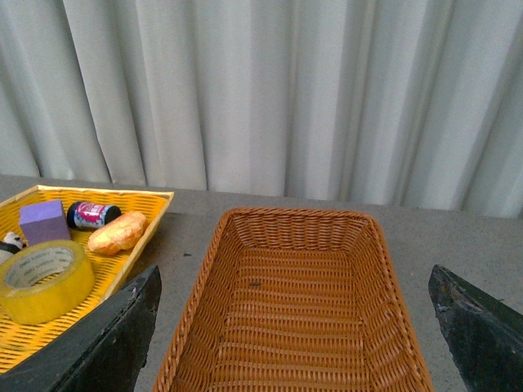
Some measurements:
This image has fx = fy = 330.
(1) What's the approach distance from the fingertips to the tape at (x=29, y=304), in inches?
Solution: 7.8 in
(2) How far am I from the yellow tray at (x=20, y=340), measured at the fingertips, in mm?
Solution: 440 mm
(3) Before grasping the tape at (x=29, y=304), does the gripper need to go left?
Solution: Yes
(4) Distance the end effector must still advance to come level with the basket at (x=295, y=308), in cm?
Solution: 21.7 cm
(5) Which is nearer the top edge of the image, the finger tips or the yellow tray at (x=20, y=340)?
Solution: The finger tips
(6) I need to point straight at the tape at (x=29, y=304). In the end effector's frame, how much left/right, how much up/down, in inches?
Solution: 11.5 in left, 9.3 in down
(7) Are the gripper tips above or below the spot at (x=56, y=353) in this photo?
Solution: Above
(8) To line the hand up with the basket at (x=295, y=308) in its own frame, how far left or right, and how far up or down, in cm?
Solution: 3.4 cm right, 26.1 cm down
